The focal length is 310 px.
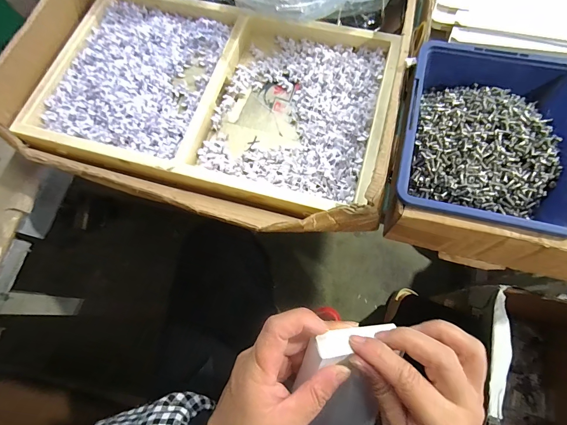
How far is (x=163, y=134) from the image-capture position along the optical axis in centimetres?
29.0

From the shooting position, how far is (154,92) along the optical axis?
1.001 feet

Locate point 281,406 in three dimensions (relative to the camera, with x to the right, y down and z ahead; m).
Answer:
(-0.001, 0.129, 0.205)

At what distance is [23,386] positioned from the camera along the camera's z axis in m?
0.810

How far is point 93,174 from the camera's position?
0.260m

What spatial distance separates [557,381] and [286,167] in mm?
880

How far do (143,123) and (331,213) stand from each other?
19.3cm

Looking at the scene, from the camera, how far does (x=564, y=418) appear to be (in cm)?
65.4

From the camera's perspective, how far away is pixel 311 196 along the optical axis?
26.3 centimetres

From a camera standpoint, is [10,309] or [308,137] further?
[10,309]

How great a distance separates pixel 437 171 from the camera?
0.752 feet

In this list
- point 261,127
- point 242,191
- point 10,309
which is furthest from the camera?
point 10,309

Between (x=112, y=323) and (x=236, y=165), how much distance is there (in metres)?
0.904

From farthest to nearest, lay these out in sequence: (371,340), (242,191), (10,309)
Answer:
(10,309) → (242,191) → (371,340)

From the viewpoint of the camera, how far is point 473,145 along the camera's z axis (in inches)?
8.92

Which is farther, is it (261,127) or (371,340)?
(261,127)

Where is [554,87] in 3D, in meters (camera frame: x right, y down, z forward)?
(0.216, -0.100, 0.236)

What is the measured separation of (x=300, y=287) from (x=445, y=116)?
817 millimetres

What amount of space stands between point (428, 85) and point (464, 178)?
98mm

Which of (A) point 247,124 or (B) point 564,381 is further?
(B) point 564,381

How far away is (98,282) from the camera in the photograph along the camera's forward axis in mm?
968

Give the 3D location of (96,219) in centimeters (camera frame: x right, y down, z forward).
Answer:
(-63.5, 2.3, 108.1)

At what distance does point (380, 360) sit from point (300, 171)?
0.158m
